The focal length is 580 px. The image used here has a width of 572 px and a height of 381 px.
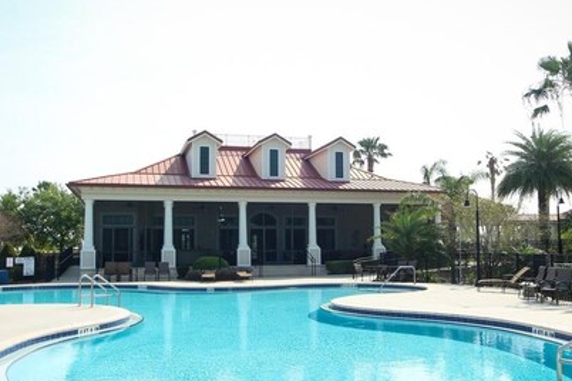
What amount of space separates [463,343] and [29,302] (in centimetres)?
1399

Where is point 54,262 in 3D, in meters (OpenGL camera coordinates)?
(-10.61, -3.31, -26.61)

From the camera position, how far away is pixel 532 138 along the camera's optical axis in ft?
107

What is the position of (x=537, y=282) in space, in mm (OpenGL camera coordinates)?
(6757, -2479, -15622)

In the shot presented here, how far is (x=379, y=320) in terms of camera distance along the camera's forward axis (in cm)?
1324

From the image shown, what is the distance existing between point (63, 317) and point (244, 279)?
492 inches

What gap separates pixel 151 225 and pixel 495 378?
949 inches

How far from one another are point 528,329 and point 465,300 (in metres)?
4.50

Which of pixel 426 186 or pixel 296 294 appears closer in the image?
pixel 296 294

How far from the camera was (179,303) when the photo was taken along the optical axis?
17.7 m

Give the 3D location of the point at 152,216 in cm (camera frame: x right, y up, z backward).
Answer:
(-690, -138, -3019)

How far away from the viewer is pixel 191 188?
27439 millimetres

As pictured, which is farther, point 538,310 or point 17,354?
point 538,310

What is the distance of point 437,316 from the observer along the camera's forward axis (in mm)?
12537

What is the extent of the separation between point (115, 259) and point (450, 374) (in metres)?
23.8

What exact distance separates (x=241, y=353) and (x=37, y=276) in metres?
18.4

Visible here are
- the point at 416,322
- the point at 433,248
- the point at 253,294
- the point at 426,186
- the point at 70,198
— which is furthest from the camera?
the point at 70,198

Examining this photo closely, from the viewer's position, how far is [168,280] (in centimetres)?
2500

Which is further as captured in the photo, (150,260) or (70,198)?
(70,198)

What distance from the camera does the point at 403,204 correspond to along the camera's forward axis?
27.1 meters

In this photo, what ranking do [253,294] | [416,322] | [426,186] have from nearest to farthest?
[416,322]
[253,294]
[426,186]

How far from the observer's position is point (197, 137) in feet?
96.6

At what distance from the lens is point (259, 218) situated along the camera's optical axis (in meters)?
31.8
